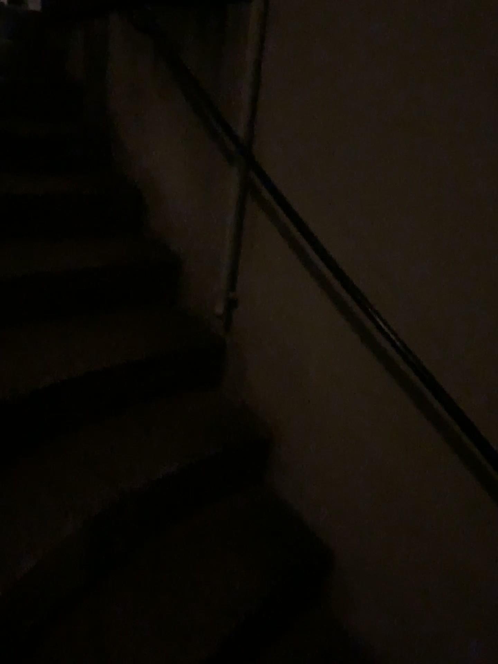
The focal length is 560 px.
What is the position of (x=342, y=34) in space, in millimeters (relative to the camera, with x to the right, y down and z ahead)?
(215, -663, 1272)

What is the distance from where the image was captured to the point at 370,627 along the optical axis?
4.60ft

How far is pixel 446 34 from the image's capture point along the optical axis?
107 cm

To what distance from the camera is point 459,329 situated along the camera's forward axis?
112 cm

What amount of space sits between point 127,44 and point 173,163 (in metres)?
0.58

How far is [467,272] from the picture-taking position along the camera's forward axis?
109 cm

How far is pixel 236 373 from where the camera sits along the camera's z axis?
5.96 ft

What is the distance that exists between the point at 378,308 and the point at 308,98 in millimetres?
554

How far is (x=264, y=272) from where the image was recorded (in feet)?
5.37

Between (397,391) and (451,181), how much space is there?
1.55 ft

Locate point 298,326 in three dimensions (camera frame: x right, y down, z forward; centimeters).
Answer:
(14, 1, 153)

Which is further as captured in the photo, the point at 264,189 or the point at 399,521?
the point at 264,189

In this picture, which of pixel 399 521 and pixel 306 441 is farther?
pixel 306 441

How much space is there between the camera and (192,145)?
6.10 feet

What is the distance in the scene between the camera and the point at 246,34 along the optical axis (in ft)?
5.07

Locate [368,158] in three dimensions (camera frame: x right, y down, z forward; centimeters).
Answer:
(27, -37, 125)

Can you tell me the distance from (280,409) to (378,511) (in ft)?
1.37

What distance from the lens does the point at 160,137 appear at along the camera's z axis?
201cm

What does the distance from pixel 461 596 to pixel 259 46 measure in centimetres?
143

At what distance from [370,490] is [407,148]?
0.80m
